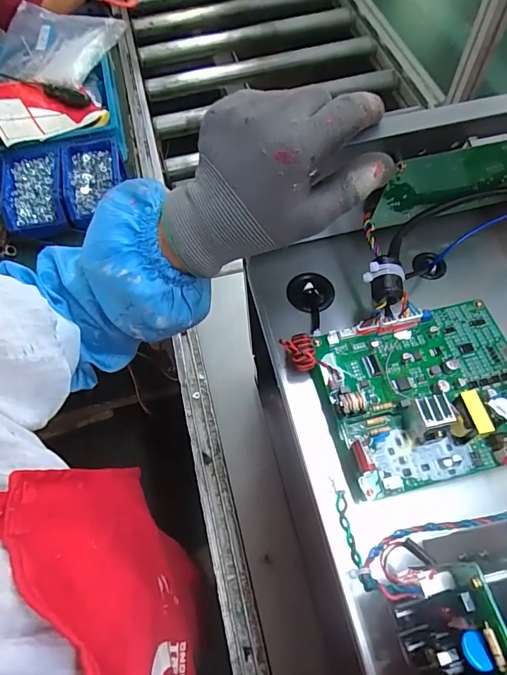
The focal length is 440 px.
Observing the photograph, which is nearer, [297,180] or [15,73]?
[297,180]

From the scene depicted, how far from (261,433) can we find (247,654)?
10.31 inches

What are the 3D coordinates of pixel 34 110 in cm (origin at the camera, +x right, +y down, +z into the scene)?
(-42.9, -44.5, 85.6)

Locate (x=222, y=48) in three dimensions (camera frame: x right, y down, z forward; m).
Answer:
(-0.080, -0.732, 1.109)

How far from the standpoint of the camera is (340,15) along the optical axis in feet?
3.658

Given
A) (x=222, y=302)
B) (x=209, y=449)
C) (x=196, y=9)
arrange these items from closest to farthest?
1. (x=209, y=449)
2. (x=222, y=302)
3. (x=196, y=9)

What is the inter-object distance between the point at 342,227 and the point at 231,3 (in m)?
1.026

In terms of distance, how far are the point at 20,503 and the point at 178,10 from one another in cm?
128.2

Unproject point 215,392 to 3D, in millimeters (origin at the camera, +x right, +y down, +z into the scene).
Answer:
(-59, 84, 678)

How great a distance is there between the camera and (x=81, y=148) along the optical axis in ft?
2.698

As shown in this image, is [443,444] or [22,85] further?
[22,85]

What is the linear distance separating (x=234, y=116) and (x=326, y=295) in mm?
193

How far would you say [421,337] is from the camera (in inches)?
13.89

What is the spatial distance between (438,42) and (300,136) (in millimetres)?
1577

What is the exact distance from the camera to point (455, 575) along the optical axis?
8.52 inches

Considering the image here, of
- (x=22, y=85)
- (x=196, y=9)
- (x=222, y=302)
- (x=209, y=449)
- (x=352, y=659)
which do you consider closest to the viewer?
(x=352, y=659)

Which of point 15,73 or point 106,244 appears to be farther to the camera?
point 15,73

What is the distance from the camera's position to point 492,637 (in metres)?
0.187

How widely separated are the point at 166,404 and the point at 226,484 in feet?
1.849

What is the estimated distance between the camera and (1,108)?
0.845 meters

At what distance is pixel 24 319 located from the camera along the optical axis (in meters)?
0.277

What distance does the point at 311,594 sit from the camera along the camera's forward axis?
0.531 meters

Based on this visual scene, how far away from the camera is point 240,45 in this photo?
1.125 metres
